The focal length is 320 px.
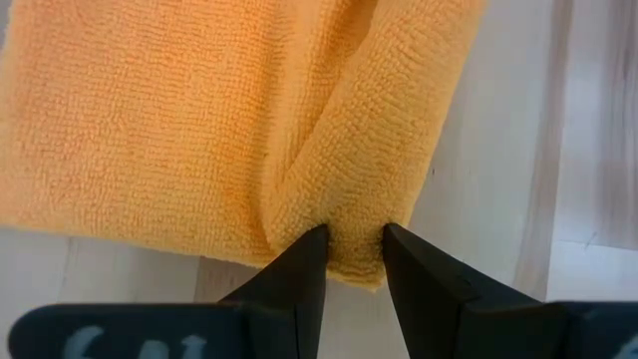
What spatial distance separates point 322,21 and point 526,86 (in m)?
0.08

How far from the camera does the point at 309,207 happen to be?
0.10 meters

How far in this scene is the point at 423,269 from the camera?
0.07 m

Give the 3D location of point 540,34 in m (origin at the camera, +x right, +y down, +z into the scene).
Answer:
(0.084, -0.057, 0.122)

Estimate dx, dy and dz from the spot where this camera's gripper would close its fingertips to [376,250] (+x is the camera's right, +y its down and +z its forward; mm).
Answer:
(7, 3, -6)

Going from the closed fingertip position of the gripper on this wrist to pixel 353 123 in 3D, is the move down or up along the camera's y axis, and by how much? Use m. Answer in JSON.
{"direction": "up", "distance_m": 0.037}

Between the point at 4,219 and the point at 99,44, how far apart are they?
63mm

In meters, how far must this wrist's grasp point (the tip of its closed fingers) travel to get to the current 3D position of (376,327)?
0.03

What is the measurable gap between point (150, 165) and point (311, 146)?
0.05 meters

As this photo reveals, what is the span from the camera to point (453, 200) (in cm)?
11.6

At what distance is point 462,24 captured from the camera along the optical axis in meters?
0.10

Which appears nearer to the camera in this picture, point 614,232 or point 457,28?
point 457,28

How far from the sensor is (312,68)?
0.342 feet

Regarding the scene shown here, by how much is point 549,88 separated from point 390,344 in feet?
0.37

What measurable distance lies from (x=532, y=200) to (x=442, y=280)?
76 millimetres

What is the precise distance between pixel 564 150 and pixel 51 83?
181 mm

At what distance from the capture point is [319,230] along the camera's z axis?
9.9 cm

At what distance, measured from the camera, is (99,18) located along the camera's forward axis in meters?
0.11

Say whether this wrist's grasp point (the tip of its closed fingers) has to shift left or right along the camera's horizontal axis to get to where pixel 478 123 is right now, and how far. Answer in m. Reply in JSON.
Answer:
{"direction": "right", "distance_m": 0.048}

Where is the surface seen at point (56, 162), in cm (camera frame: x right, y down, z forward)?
(-8.3, -0.7, 10.0)

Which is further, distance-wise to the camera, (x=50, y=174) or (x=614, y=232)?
(x=614, y=232)

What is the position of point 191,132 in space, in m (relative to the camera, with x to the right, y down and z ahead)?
(-0.043, -0.017, 0.106)

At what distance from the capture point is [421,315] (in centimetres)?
7.4

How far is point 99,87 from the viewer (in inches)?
4.11
